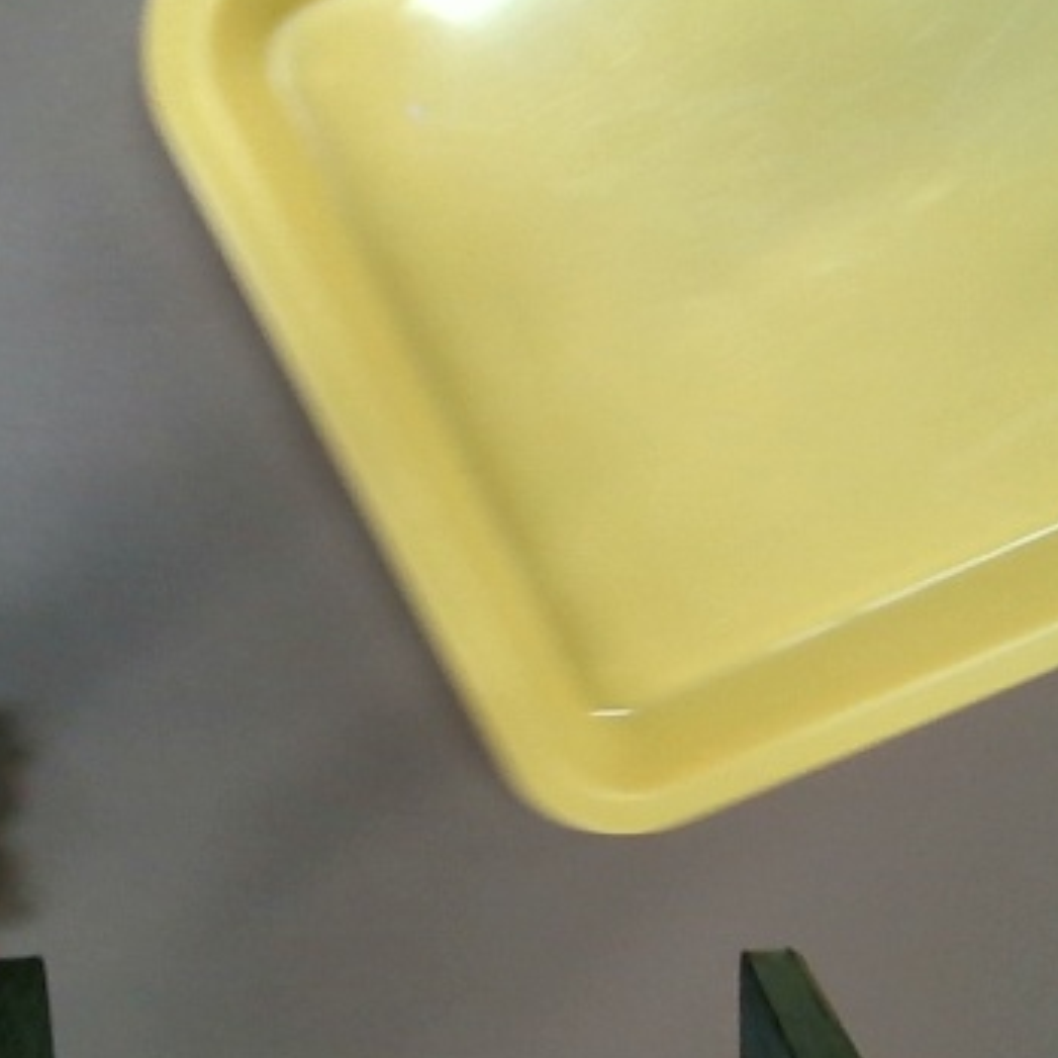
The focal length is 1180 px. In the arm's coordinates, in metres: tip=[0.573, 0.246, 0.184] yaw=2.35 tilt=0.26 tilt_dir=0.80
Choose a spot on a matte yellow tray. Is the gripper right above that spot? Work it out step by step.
Matte yellow tray: pixel (835, 268)
Spot straight below the gripper: (422, 556)
Offset right in the image: about 0.111 m
Offset up in the image: about 0.069 m
Image right, in the arm's axes = (cos(yaw), sin(yaw)) = (cos(2.35), sin(2.35)) = (-0.703, 0.711)
Image up, in the arm's axes = (-sin(yaw), cos(yaw)) = (-0.711, -0.703)
Move = offset right * image right + offset up * image up = 0.111 * (-0.703, 0.711) + 0.069 * (-0.711, -0.703) = (-0.127, 0.030) m
Goal = tip + move = (0.573, 0.246) + (-0.127, 0.030) = (0.446, 0.276) m
Length of the move = sqrt((-0.127)^2 + 0.030^2) = 0.130 m
Lined up (within 0.02 m)? 0.130 >= 0.02, so no
